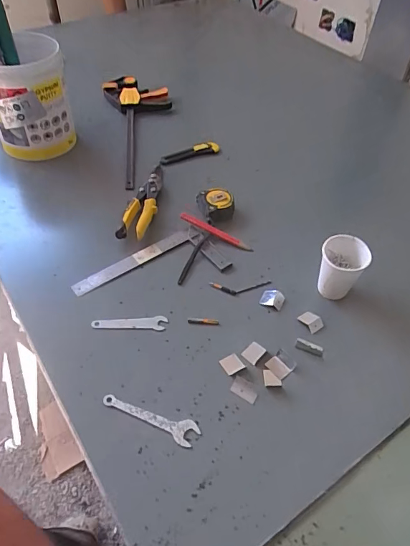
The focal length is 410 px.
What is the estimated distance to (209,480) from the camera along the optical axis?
0.502 metres

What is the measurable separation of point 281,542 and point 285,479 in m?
0.066

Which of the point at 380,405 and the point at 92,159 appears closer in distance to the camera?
the point at 380,405

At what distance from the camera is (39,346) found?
2.031 ft

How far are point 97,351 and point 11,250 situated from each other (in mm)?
307

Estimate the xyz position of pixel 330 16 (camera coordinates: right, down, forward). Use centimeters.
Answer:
(57.9, -117.9, 190.4)

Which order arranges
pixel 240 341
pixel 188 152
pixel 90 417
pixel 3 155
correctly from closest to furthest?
1. pixel 90 417
2. pixel 240 341
3. pixel 188 152
4. pixel 3 155

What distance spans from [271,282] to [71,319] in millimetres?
336

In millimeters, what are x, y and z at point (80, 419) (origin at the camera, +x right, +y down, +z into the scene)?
(-165, 195, 549)

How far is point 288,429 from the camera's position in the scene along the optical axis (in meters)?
0.547

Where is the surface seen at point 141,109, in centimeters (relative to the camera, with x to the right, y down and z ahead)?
(-17.6, -45.2, 114.7)

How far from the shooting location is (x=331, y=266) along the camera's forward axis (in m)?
0.647

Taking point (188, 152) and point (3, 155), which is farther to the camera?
point (3, 155)

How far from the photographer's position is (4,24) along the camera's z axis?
0.781 m

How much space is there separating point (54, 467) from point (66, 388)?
3.018 ft

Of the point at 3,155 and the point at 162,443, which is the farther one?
the point at 3,155

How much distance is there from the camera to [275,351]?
623 mm

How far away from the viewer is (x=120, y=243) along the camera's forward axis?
0.760 meters

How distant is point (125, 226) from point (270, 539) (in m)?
0.536

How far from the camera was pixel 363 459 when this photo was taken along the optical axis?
1.728 feet

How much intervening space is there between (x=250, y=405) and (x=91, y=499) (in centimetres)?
95.2

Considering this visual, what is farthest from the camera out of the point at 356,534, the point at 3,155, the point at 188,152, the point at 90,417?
the point at 3,155

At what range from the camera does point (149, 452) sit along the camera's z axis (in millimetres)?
524
